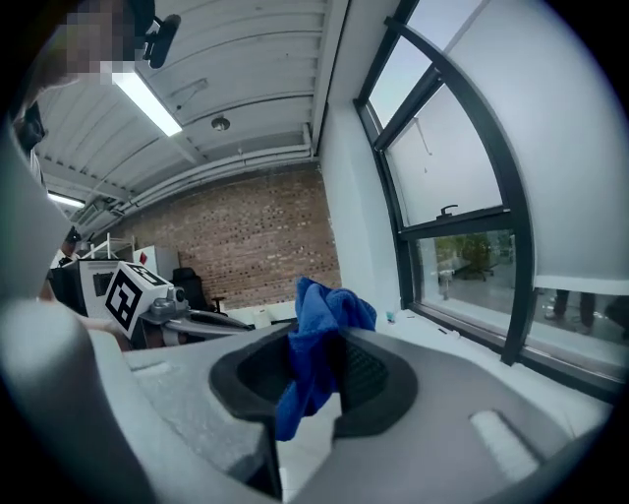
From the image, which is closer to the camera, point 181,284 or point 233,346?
point 233,346

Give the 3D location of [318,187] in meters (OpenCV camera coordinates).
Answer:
(0.036, -1.040, 2.317)

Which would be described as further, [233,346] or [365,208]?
[365,208]

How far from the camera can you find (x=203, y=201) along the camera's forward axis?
2.063 meters

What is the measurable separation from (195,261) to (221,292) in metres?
0.694

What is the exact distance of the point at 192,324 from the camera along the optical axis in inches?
5.18

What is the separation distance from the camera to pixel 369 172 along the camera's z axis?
1214 mm

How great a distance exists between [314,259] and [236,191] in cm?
168.1

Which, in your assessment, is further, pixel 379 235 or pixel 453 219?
pixel 379 235

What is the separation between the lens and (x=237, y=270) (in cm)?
214.2

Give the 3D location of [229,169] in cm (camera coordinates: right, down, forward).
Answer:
(-133.6, -124.4, 191.3)

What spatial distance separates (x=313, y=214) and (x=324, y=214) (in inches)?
7.45

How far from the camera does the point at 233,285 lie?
212.9 cm

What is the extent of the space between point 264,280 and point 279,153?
6.254ft

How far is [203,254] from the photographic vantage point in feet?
6.769

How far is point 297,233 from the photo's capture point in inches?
89.24

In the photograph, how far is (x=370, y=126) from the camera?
46.74 inches

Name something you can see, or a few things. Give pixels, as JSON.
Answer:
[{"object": "cloth", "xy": [319, 340]}]
